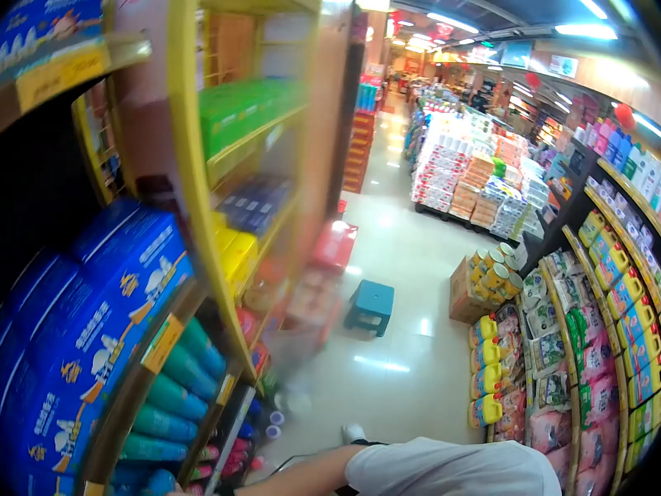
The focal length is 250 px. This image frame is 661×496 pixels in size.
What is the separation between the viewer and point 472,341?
1.59m

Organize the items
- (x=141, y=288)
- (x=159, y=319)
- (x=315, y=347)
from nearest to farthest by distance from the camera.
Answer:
(x=141, y=288) < (x=159, y=319) < (x=315, y=347)

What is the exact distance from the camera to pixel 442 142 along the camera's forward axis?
222.0cm

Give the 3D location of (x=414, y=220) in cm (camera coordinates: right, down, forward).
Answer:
(85.5, -27.8, 246.2)

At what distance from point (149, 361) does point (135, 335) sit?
1.79 inches

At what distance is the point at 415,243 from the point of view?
2226mm

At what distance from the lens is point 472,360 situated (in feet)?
4.85

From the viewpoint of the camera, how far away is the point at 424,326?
1.75 meters

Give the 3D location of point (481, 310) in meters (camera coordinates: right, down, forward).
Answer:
(1.183, 0.486, 1.690)

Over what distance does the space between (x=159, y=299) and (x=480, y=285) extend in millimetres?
1866

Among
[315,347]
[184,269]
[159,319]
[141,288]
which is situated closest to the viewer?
[141,288]

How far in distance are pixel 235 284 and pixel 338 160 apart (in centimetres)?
93.7

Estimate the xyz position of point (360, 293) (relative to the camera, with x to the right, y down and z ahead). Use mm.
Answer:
(181, 272, 1486)

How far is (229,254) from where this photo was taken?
0.50 meters

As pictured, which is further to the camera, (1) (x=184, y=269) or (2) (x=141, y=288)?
(1) (x=184, y=269)

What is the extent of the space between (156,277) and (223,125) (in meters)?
0.22

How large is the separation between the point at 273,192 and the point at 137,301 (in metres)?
0.54

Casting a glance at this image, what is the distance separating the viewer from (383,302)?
151.8cm

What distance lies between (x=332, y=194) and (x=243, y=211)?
73.1cm

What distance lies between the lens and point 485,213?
258.6 cm

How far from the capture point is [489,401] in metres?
1.10
